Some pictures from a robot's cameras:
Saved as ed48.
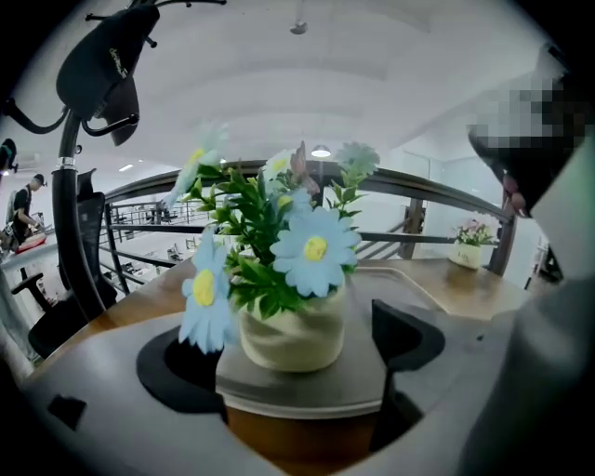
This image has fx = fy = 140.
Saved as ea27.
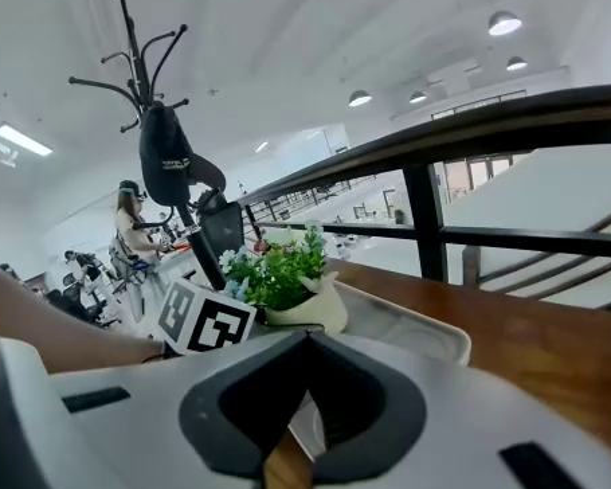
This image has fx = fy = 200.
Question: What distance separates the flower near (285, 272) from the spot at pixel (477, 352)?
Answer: approx. 278 millimeters

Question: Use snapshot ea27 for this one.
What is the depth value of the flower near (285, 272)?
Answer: approx. 276 millimeters

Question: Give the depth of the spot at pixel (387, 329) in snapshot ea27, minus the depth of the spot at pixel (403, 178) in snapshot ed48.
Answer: -117 millimeters

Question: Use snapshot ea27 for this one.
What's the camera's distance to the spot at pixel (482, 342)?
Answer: approx. 202 millimeters

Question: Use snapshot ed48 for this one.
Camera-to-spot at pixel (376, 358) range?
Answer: approx. 101 millimeters

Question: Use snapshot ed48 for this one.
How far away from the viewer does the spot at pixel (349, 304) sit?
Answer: approx. 183 millimeters

